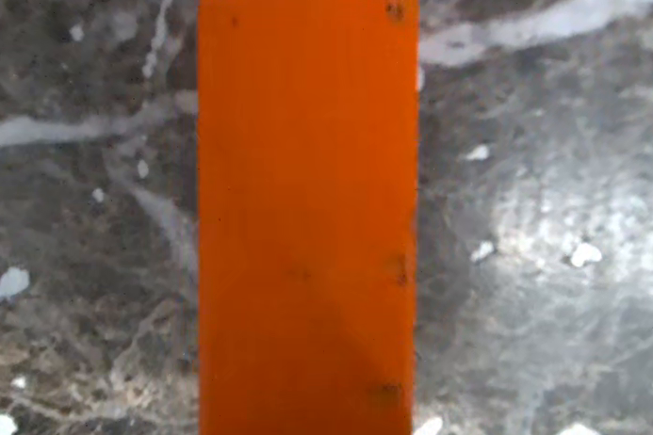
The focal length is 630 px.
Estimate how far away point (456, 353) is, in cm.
11.0
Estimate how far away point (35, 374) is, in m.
0.120
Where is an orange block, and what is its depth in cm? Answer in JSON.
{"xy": [310, 107], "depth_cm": 8.0}
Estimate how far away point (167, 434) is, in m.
0.121
